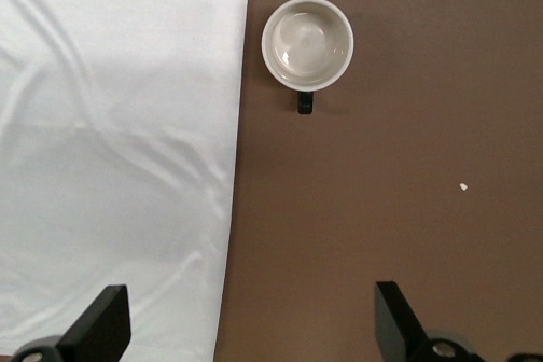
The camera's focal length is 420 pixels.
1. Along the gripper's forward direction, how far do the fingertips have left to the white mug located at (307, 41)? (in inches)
14.2 in
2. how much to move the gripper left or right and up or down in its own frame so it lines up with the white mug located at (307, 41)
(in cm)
right: 4.7 cm / up: 13.6 cm
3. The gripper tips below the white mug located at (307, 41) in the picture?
yes
